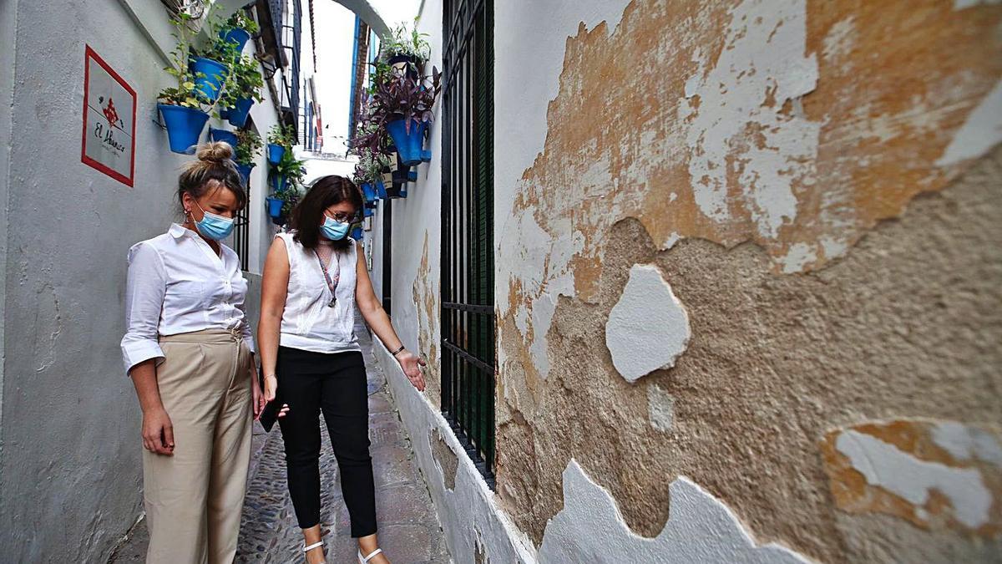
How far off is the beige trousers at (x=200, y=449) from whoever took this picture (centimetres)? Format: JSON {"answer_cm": 218.4}
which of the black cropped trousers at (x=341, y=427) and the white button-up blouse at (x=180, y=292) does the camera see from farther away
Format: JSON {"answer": "black cropped trousers"}
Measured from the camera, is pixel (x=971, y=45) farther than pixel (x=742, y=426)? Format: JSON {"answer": false}
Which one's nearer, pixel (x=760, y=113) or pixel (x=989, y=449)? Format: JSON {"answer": "pixel (x=989, y=449)"}
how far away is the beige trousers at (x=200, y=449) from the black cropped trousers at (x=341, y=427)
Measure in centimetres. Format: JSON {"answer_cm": 59.5}
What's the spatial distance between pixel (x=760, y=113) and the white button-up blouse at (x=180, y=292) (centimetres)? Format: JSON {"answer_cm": 199.3}
